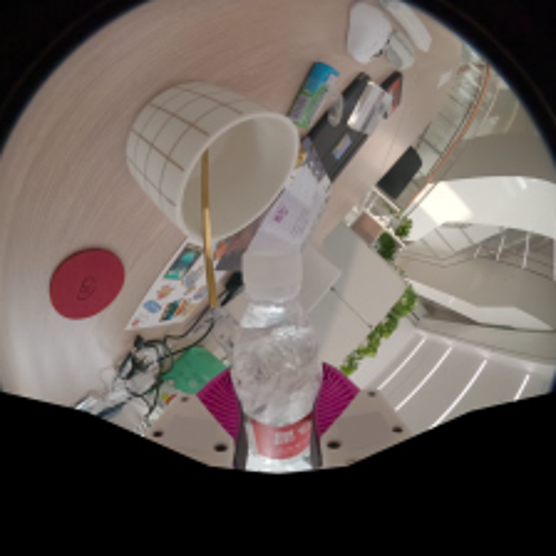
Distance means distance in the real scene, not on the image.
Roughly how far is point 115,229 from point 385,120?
0.55m

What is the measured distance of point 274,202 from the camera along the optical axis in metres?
0.29

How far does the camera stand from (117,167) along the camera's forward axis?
3.89 inches

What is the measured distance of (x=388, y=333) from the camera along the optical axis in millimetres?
2705

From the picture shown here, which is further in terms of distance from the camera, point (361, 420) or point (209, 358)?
point (209, 358)

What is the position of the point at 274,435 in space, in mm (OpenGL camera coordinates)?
(-3, -100, -109)

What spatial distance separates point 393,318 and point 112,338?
3105 mm

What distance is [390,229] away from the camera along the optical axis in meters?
2.88

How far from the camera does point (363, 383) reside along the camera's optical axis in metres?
5.78

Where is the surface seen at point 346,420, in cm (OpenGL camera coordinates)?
(2.9, -6.2, -7.4)

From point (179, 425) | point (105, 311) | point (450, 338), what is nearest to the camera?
point (179, 425)

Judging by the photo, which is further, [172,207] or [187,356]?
[187,356]

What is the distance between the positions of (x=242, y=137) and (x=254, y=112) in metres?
0.06

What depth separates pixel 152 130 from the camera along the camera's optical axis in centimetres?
7.4

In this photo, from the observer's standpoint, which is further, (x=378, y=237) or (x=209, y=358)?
(x=378, y=237)

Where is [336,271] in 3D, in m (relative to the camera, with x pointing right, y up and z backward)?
(0.245, 0.022, -0.913)

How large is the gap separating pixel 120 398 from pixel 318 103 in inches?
24.88

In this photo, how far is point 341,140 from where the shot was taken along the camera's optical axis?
0.912ft

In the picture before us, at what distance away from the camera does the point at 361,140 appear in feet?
1.08

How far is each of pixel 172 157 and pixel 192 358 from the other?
0.56 m

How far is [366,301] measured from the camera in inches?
106.37

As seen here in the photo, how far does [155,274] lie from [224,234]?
14.0 cm

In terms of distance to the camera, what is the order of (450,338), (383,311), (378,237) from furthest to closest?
(450,338)
(378,237)
(383,311)
